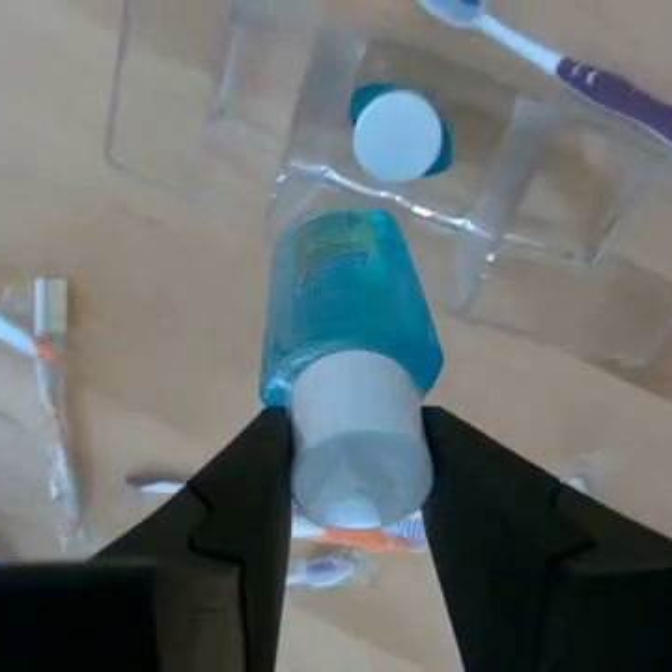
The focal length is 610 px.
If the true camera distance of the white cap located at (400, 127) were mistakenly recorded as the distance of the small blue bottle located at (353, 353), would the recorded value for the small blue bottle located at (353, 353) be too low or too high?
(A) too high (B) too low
A

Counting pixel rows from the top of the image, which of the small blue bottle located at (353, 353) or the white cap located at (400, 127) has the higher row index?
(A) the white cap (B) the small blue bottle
B

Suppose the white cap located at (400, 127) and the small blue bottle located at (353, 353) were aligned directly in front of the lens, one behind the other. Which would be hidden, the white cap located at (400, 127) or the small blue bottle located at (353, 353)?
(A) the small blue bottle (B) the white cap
B

